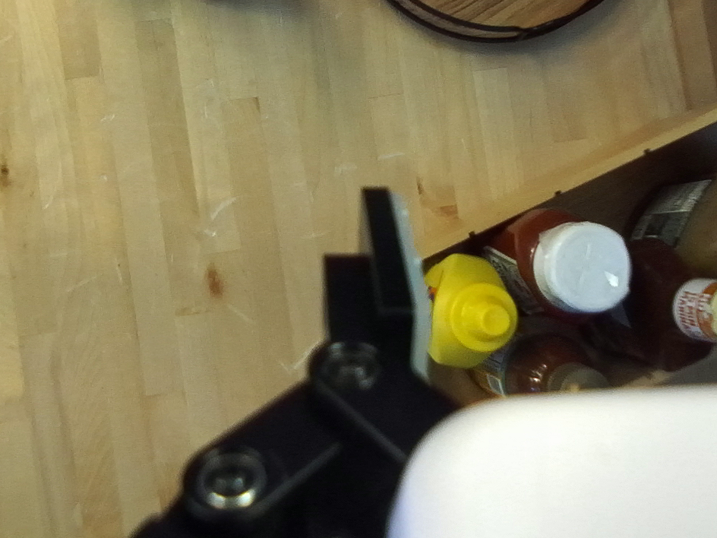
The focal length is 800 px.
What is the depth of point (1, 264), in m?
0.583
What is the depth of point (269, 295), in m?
0.598
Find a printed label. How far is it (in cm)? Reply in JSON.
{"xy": [695, 294], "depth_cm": 44.5}
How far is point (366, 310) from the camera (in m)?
0.132
